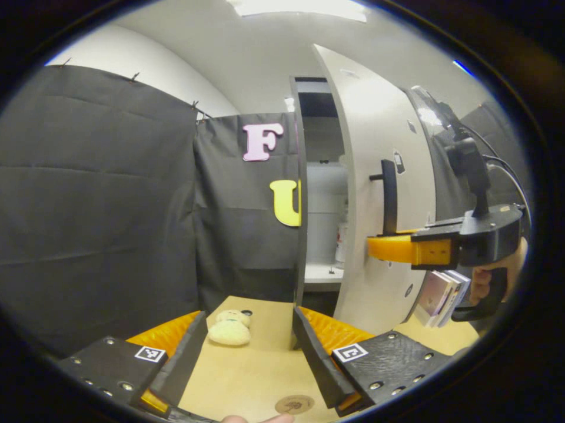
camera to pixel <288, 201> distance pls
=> Roughly 1053mm
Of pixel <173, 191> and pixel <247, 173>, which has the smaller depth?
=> Pixel <173, 191>
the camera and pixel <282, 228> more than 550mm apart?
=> Yes
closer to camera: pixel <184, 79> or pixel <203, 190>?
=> Pixel <203, 190>
